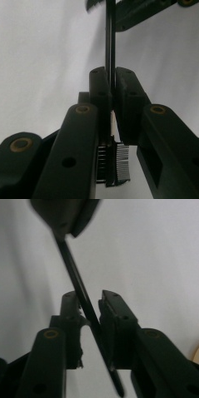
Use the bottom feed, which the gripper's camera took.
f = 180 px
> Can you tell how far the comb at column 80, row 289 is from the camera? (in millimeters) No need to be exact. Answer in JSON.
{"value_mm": 90}
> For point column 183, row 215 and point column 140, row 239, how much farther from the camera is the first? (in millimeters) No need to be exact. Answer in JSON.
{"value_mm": 55}
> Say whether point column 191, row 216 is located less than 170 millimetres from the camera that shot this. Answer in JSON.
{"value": false}
